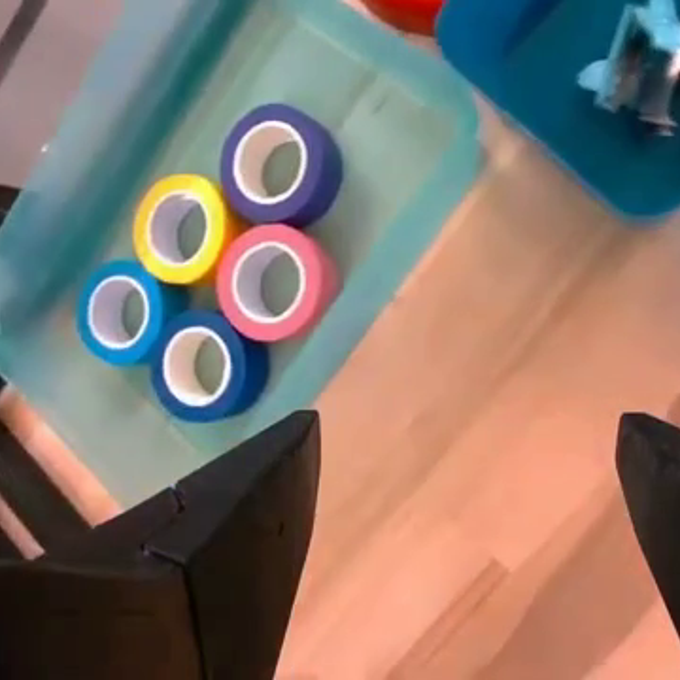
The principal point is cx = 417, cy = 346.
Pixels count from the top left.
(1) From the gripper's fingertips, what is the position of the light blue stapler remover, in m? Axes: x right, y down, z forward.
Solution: (0.094, -0.138, 0.143)
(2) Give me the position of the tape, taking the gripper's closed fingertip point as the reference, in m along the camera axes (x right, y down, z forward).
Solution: (-0.111, -0.061, 0.216)
